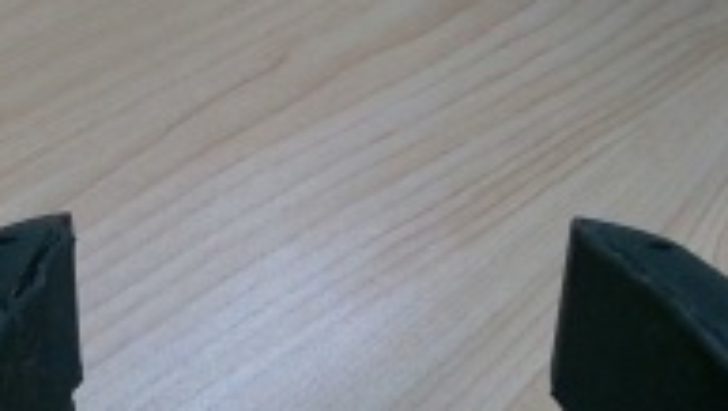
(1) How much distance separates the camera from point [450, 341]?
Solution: approximately 191mm
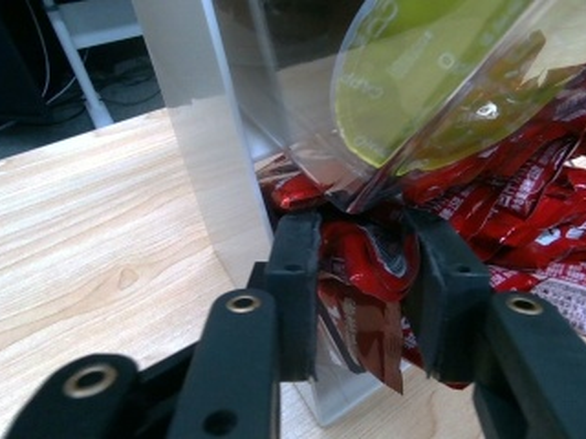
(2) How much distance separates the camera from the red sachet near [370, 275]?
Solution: approximately 82mm
